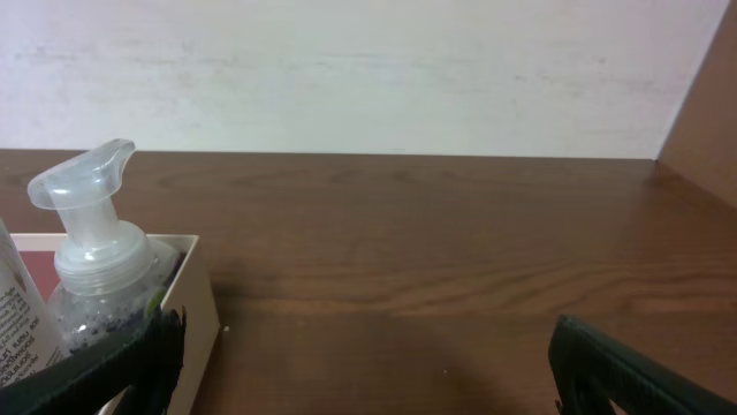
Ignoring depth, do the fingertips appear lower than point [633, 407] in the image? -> no
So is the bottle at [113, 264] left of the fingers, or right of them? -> left
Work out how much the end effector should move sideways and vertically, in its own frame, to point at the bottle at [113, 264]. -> left 4.9in, down 1.2in
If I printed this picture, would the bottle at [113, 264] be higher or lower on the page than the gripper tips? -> higher
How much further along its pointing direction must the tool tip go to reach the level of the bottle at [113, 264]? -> 3.2in
